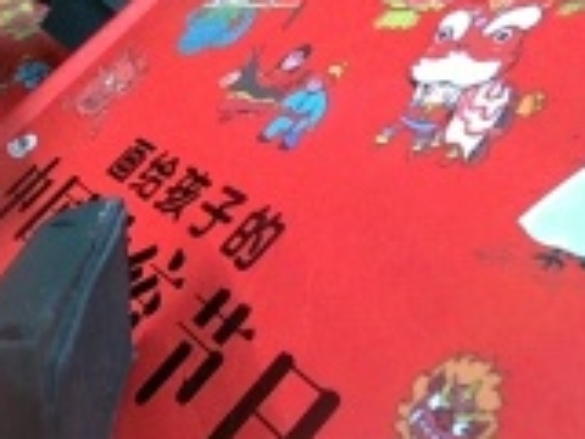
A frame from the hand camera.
Guess how far the spot at pixel (352, 404) is from the lens. A rough figure will do. -> ~83 millimeters
Which one is farther, camera-wise: the spot at pixel (38, 111) or the spot at pixel (341, 371)? -> the spot at pixel (38, 111)
How far would I have to move to get from the spot at pixel (38, 111) to the spot at pixel (477, 426) in a straight line? A rough figure will do. -> ~150 millimeters
Can you tell how far the spot at pixel (111, 279) is from the camera? A rough figure will do. -> ~95 millimeters
Which of these two is further from the camera: the spot at pixel (327, 426), the spot at pixel (148, 334)? -> the spot at pixel (148, 334)
Report the point-to-point distance between the spot at pixel (111, 279) and the spot at pixel (148, 334). A rough figure will do. -> ~15 millimeters
Estimate depth: the spot at pixel (477, 426). A rough figure will do. -> ~75 millimeters
how far is the spot at pixel (341, 371) from the spot at pixel (352, 404) in real life
A rough figure will do. -> ~4 millimeters
